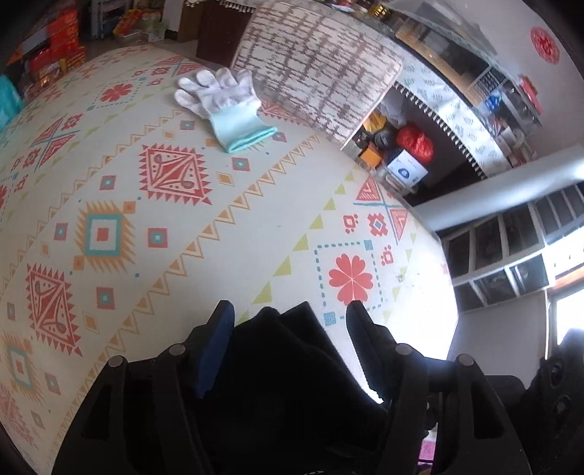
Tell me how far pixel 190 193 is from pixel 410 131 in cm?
132.0

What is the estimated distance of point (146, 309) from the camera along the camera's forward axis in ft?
0.467

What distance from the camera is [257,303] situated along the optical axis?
0.579 feet

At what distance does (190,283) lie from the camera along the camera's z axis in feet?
0.536

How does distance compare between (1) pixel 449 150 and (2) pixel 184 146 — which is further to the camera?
(1) pixel 449 150

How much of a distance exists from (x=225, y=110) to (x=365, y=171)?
19.8cm

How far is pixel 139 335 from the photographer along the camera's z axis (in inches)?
5.20

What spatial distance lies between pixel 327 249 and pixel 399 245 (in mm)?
109

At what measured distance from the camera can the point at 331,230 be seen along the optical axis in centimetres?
23.2

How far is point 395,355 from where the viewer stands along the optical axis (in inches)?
2.69

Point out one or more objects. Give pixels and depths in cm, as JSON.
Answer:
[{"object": "patterned play mat", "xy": [152, 204], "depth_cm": 17.5}, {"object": "brown-and-white woven cushion", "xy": [317, 68], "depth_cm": 44.6}]

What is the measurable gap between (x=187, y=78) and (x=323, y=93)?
0.368 m

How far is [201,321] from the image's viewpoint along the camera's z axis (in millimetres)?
156

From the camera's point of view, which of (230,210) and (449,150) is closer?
(230,210)

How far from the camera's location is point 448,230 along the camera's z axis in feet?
3.719

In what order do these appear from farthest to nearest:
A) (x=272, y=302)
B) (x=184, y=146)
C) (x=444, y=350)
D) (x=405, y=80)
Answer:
(x=405, y=80) → (x=444, y=350) → (x=184, y=146) → (x=272, y=302)

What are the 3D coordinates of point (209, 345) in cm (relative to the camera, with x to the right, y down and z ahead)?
(-3.3, 4.3, 7.8)

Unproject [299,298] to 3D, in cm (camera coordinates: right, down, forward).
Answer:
(0.7, 5.3, 19.1)
